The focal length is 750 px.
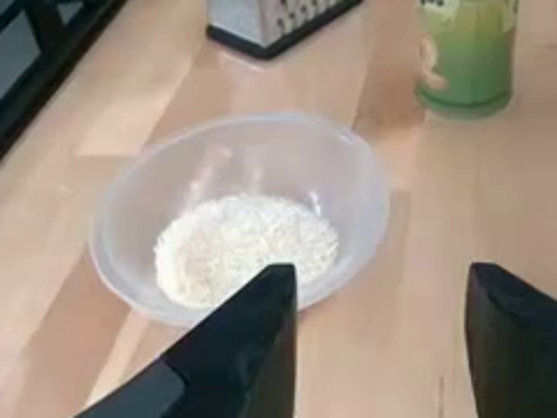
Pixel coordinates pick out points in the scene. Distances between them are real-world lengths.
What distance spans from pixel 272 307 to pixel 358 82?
0.475 metres

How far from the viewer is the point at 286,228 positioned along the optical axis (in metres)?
0.430

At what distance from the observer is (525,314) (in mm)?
87

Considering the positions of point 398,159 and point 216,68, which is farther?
point 216,68

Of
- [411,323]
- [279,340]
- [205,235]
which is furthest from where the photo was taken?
[205,235]

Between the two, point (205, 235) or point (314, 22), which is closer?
point (205, 235)

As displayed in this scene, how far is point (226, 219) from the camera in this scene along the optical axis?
0.440m

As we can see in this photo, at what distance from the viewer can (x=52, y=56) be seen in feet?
1.987

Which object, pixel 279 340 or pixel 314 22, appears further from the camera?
pixel 314 22

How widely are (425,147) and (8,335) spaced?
0.273 meters

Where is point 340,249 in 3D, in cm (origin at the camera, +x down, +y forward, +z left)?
(2.2, 41.1, -3.4)

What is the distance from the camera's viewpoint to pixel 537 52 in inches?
21.46

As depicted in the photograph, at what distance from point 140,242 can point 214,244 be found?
4.2 centimetres

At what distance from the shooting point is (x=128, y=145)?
527mm

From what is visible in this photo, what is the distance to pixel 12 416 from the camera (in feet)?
1.229

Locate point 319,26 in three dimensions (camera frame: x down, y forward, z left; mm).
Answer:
(-151, 614, -34)

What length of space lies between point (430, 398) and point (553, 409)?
0.935ft

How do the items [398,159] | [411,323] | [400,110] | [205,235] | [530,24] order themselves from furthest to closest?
[530,24]
[400,110]
[398,159]
[205,235]
[411,323]

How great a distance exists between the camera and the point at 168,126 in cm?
53.8

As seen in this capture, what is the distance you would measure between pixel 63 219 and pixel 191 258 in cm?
10.7

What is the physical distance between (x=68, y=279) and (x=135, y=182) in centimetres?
6.7

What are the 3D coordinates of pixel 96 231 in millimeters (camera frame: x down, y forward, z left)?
(11, 413, 98)

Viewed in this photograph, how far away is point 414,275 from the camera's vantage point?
404 mm
